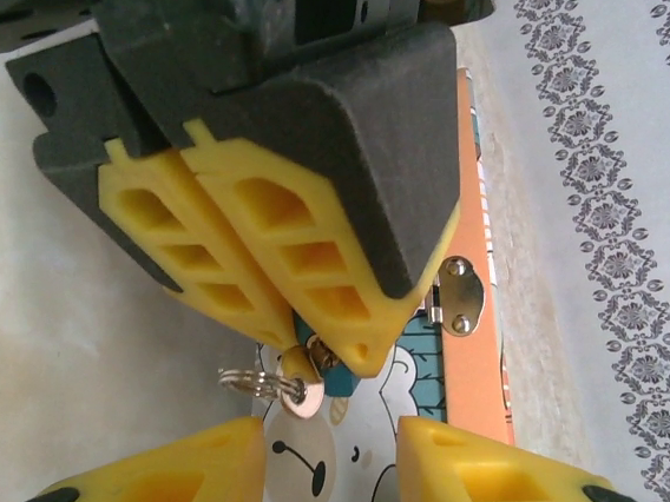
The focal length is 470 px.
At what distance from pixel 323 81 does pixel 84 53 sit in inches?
1.32

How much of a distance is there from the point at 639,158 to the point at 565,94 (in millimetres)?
120

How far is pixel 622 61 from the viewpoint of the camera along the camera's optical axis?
0.548 m

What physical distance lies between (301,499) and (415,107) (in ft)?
0.428

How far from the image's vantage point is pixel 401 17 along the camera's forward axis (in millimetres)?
77

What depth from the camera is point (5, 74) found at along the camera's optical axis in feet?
0.512

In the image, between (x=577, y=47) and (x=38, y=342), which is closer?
(x=38, y=342)

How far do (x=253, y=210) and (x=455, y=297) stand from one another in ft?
0.270

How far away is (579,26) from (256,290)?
65.1cm

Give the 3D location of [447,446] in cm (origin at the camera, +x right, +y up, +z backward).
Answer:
(1.9, -3.2, -7.6)

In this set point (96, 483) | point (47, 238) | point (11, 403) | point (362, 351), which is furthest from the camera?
point (47, 238)

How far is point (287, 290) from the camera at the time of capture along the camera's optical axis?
82 millimetres

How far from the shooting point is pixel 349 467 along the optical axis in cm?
14.3

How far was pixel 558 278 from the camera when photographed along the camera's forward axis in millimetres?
575

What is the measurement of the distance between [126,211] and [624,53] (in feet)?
2.100

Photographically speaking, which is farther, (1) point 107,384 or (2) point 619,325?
(2) point 619,325

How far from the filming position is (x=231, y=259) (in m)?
0.080

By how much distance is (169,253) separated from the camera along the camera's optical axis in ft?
0.273

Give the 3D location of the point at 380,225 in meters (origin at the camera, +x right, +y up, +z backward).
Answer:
(0.006, 0.003, -0.061)

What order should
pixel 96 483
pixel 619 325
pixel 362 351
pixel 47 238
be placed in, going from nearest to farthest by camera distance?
pixel 96 483, pixel 362 351, pixel 47 238, pixel 619 325

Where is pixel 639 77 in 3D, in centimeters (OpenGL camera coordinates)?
(34.9, 19.9, -53.6)

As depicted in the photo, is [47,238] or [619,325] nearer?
[47,238]

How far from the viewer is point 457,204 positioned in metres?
0.089
